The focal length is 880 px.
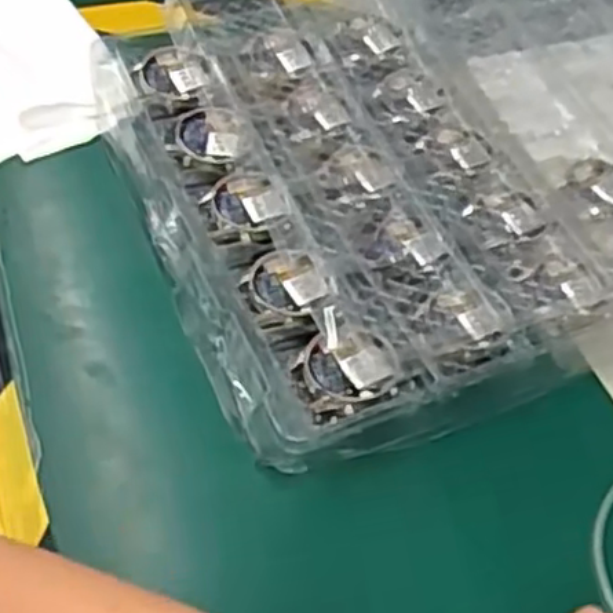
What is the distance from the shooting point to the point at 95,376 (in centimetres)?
44.6

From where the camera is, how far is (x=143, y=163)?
504 mm

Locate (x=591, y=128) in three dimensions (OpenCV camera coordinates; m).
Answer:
(0.172, -0.107, 0.523)

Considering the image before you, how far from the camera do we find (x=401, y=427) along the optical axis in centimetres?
42.6

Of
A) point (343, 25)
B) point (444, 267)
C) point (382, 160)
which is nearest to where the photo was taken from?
point (444, 267)

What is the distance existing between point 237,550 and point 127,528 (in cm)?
5.3

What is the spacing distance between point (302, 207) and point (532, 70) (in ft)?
0.67

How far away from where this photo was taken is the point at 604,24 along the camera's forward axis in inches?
24.93

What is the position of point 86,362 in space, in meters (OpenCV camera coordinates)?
(-0.110, 0.028, 0.448)

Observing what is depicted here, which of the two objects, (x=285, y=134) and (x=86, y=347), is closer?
(x=86, y=347)

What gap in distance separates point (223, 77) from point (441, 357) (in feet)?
0.75

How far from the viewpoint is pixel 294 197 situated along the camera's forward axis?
48.3 centimetres

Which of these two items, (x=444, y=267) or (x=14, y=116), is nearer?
(x=444, y=267)

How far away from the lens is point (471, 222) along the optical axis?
49.0 centimetres

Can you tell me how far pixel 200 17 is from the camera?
22.03 inches

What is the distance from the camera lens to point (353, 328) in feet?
1.44

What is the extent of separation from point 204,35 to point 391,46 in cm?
12.5

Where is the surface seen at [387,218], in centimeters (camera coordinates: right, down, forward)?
(4.5, -4.9, 48.7)

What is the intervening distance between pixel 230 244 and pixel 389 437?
134 millimetres

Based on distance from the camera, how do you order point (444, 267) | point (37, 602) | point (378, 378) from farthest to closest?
point (444, 267)
point (378, 378)
point (37, 602)

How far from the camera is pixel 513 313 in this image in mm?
452

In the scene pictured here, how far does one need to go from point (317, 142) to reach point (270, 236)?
0.251ft

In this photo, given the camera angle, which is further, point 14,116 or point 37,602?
point 14,116
